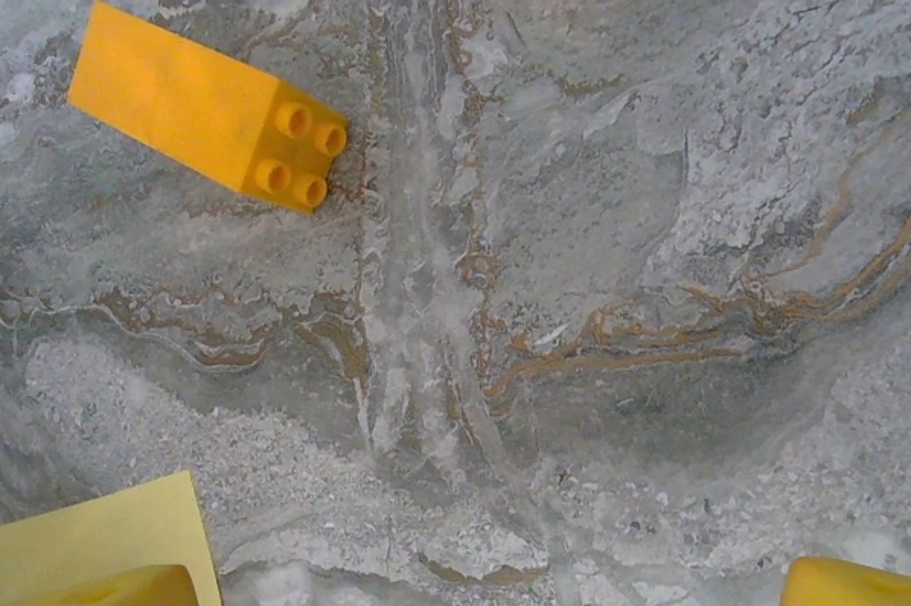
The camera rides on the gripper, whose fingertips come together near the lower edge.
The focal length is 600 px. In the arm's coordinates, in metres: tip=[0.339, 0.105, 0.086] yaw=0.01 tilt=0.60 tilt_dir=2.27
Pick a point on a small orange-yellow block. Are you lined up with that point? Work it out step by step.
Small orange-yellow block: at (209, 102)
Going straight down, the gripper lands at: (595, 500)
Gap right in the image ~ -0.094 m
Gap up in the image ~ 0.110 m
Image right, in the arm's axes = (cos(yaw), sin(yaw)) = (cos(0.01), sin(0.01)) = (1.000, 0.010)
Image up, in the arm's axes = (-sin(yaw), cos(yaw)) = (-0.010, 1.000)
Move = gap right * image right + gap up * image up = -0.094 * (1.000, 0.010) + 0.110 * (-0.010, 1.000) = (-0.095, 0.109) m
Target = tip + move = (0.339, 0.105) + (-0.095, 0.109) = (0.244, 0.214) m
Length of the move = sqrt((-0.095)**2 + 0.109**2) = 0.145 m
Lined up (within 0.02 m)? 0.145 >= 0.02, so no
